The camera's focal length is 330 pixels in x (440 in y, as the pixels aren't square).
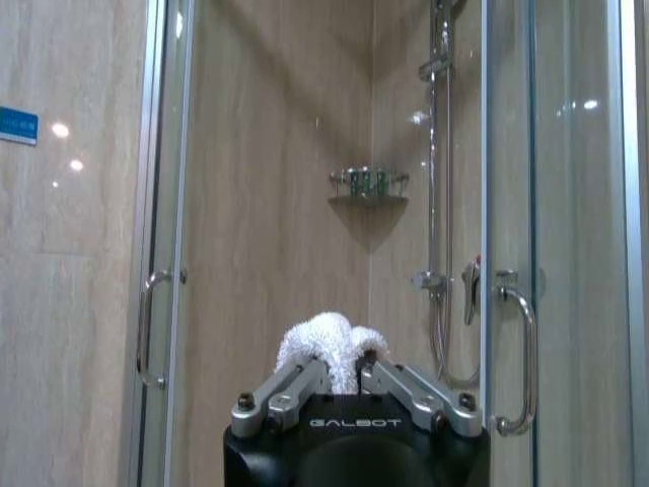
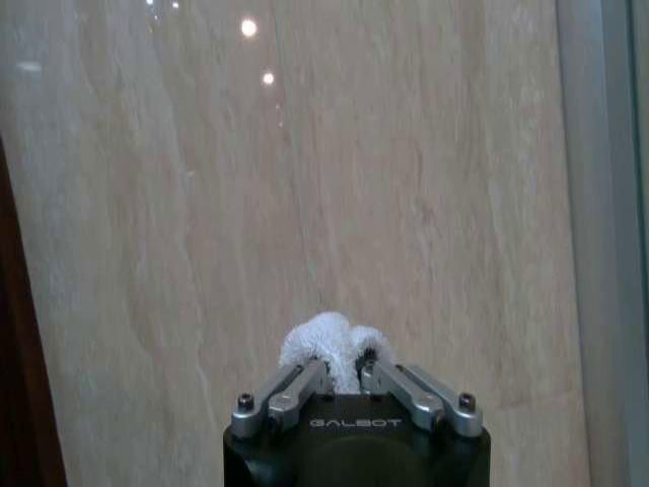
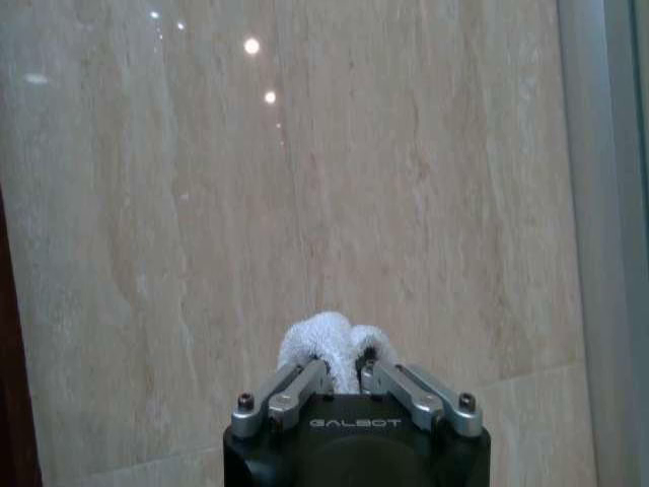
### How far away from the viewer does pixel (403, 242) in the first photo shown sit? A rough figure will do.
1241 mm.

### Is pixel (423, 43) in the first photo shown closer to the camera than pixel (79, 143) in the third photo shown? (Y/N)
N.

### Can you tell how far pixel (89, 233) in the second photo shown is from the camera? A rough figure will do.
362 mm.

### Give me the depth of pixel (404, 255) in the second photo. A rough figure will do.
374 mm.

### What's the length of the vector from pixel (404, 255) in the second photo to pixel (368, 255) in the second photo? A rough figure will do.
40 mm.

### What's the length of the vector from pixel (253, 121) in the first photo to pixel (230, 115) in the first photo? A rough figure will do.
72 mm.

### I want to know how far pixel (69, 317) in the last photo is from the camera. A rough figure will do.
354 mm.

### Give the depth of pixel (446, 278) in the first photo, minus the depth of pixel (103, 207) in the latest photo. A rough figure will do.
720 mm.

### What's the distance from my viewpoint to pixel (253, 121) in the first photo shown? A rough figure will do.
1082 mm.

